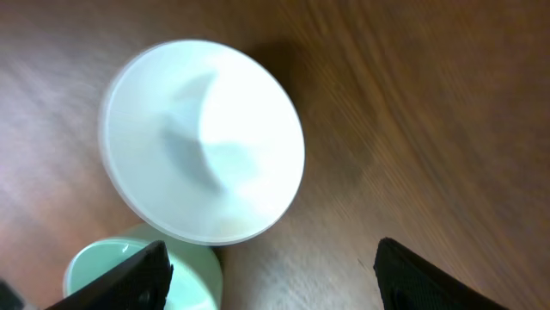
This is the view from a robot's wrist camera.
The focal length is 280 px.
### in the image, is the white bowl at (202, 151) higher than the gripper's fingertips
Yes.

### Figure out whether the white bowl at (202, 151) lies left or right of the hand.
Left.

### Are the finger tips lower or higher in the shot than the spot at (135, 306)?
Higher.

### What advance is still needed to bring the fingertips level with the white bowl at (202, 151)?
11.9 cm.

